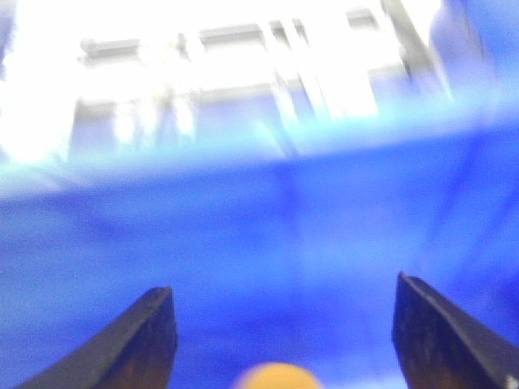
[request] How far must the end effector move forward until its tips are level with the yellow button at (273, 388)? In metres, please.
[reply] 0.046 m
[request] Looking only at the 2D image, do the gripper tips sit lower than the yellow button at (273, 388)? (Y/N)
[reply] N
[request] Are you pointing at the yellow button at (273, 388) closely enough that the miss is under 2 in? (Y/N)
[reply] N
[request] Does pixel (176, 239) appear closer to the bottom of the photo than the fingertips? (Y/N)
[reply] N
